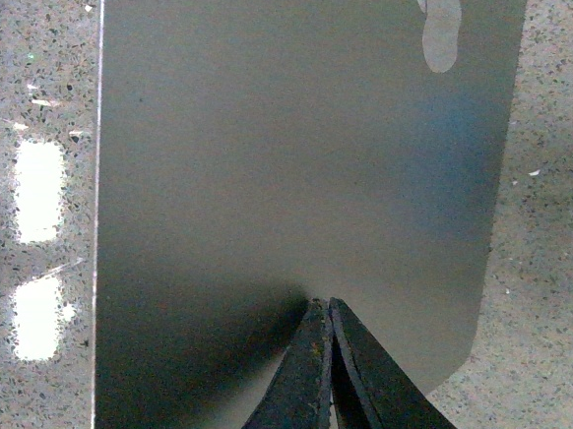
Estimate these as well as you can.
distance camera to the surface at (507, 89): 21.6 centimetres
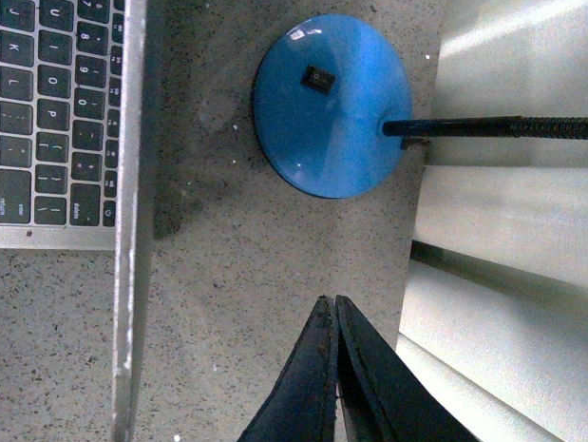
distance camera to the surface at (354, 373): 7.7 centimetres
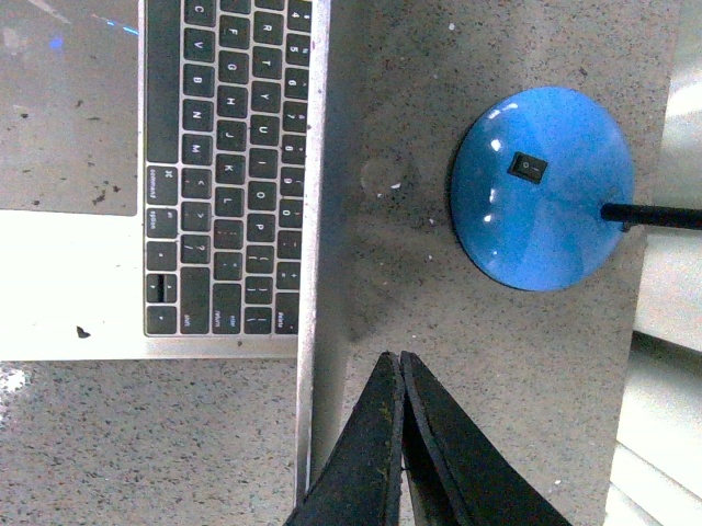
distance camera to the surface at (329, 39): 9.2 centimetres
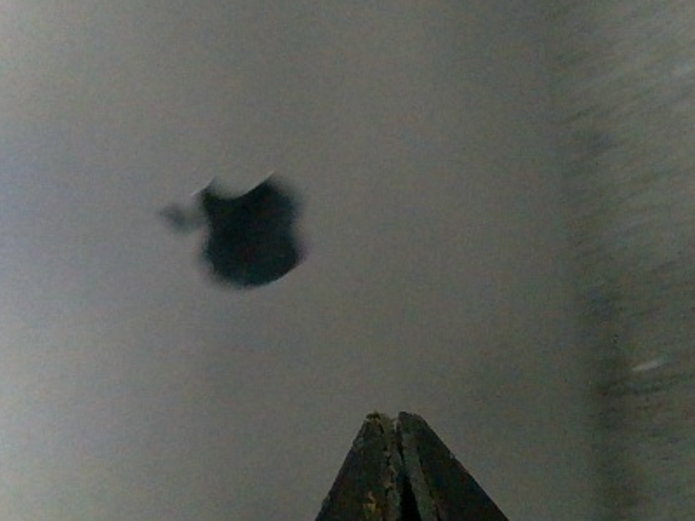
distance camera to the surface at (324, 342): 19.6 centimetres
